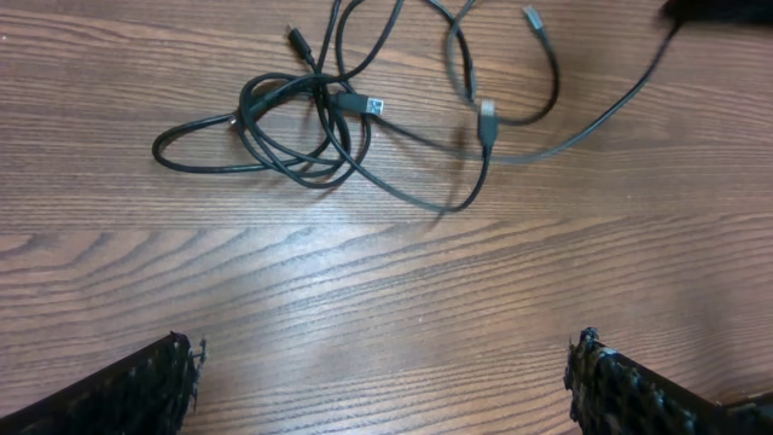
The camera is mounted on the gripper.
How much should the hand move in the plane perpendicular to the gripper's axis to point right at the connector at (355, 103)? 2.6cm to the left and 1.5cm up should do it.
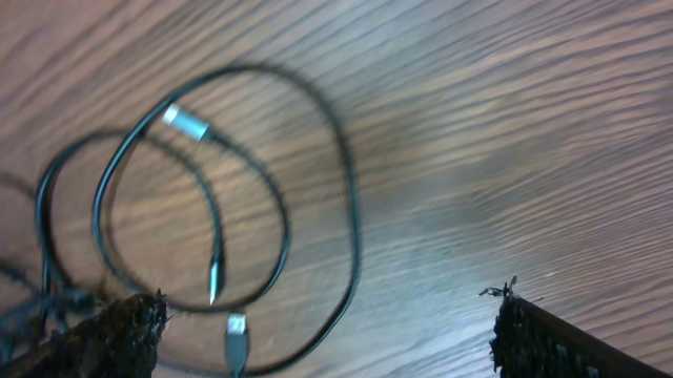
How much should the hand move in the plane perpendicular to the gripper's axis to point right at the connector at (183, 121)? 9.4cm to the left and 2.1cm up should do it.
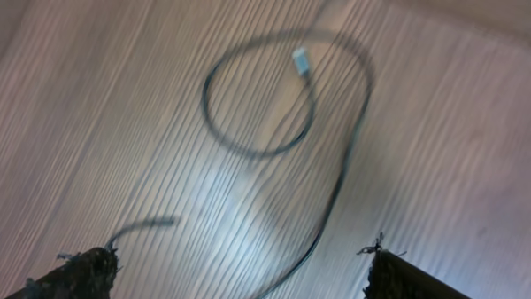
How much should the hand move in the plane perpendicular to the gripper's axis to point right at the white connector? 6.4cm to the right and 3.7cm up should do it.
